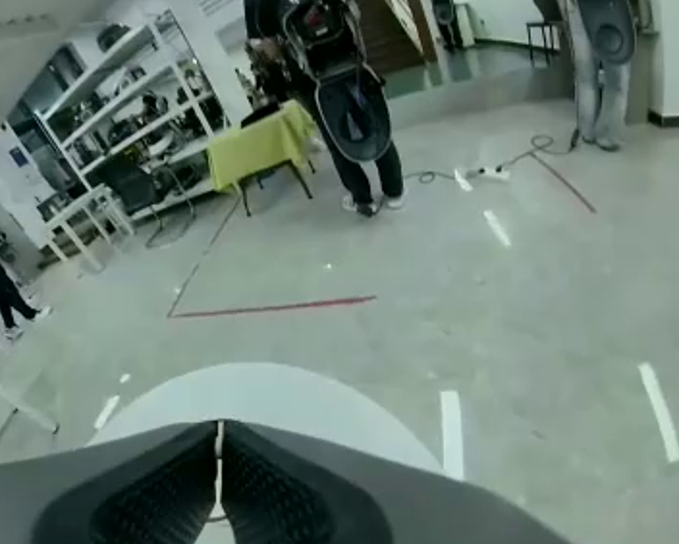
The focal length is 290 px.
please estimate depth for the surface at (467, 147)
(Unit: feet) Format: JSON

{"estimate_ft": 11}

Is distance camera to the surface at (27, 359) smaller than 4 feet? Format: JSON

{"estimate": false}

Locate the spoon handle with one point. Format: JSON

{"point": null}

